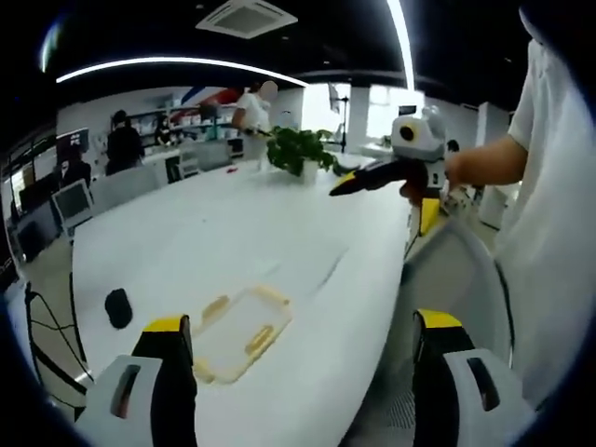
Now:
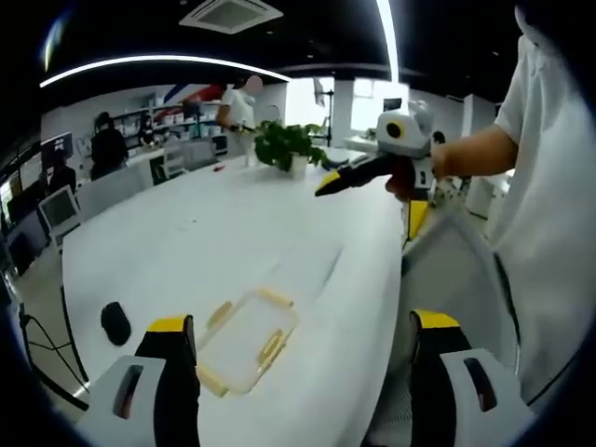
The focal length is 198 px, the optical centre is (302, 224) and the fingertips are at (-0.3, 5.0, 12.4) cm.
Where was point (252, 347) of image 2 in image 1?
[243, 340]
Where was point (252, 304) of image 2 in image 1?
[248, 301]
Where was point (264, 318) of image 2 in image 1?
[257, 313]
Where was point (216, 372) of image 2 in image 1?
[205, 360]
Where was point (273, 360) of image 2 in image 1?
[262, 353]
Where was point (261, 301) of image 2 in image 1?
[256, 298]
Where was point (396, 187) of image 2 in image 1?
[410, 191]
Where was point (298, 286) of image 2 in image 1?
[296, 286]
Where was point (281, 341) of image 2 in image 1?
[272, 336]
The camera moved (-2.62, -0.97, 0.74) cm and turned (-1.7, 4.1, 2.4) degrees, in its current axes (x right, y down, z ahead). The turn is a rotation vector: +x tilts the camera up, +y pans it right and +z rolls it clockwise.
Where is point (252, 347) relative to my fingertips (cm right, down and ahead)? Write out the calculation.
Match in image 1: (243, 340)
Lens distortion: significant, but it mostly cancels in the depth
Without the rotation = (243, 340) rotated by (1.7, -4.1, -2.4) degrees = (233, 337)
Parallax in x = 233 - 252 = -19 px
Pixels from centre = 233 - 302 = -69 px
Depth = (focal length * move right - pixels from centre * move ahead) / parallax = (198 * (-2.62) - (-69) * 0.74) / (-19) = (-518.76 - (-51.06)) / (-19) = -467.7 / (-19) = 24.6 cm
Right of the camera ~ -7.4 cm
Down from the camera ~ 18.2 cm
From the fingertips = (right, down, depth) - fingertips = (-7.4, 18.2, 24.6) - (-0.3, 5.0, 12.4) = (-7.1, 13.2, 12.2) cm
Between the fingers? no
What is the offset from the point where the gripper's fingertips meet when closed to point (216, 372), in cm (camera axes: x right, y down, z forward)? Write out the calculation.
Match in image 1: (205, 360)
Lens distortion: too large to triangulate
Depth ~ 20.1 cm
Right of the camera ~ -12.1 cm
Down from the camera ~ 20.7 cm
From the fingertips = (right, down, depth) - fingertips = (-12.1, 20.7, 20.1) - (-0.3, 5.0, 12.4) = (-11.8, 15.7, 7.7) cm
Between the fingers? no
